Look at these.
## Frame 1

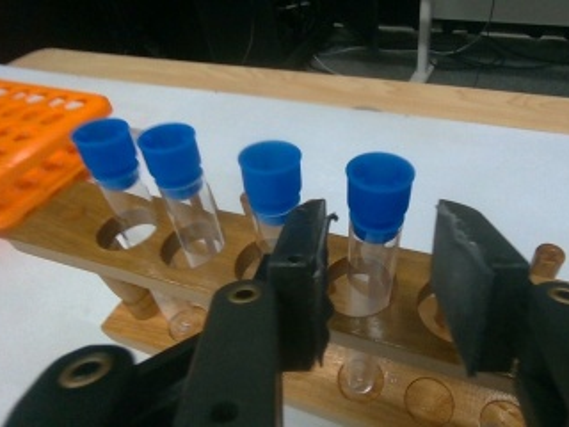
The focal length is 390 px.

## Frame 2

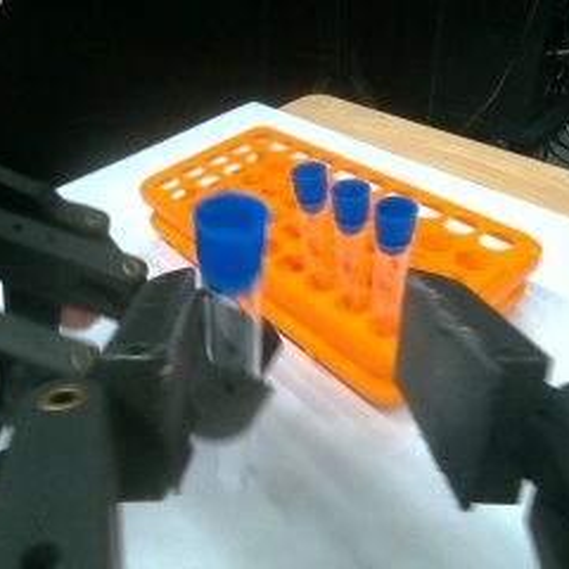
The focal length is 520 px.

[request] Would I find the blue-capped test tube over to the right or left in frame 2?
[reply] right
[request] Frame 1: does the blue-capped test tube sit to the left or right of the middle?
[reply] left
